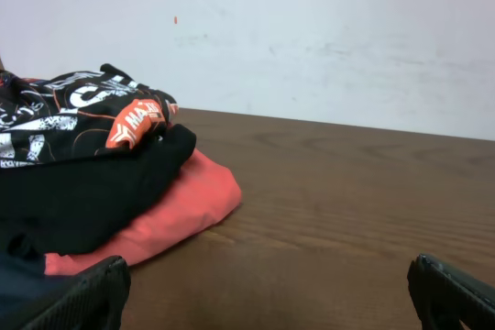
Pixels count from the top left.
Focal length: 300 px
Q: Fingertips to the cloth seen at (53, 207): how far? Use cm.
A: Right now, the cloth seen at (53, 207) is 19.3 centimetres from the gripper tips.
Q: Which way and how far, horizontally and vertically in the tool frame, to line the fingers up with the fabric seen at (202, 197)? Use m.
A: The alignment correction needed for the fabric seen at (202, 197) in the tool frame is 0.072 metres left and 0.095 metres down.
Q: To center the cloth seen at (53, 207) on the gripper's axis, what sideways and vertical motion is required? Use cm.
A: The in-plane displacement from the gripper axis to the cloth seen at (53, 207) amounts to 15.5 centimetres left and 4.7 centimetres down.
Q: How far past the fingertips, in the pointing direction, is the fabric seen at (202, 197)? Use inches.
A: Counting only the direction the gripper points, the fabric seen at (202, 197) is ahead of the jaw tips by 7.6 inches.
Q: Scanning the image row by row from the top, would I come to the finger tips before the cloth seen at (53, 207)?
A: No.
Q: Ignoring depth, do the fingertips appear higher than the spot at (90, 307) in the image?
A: Yes.
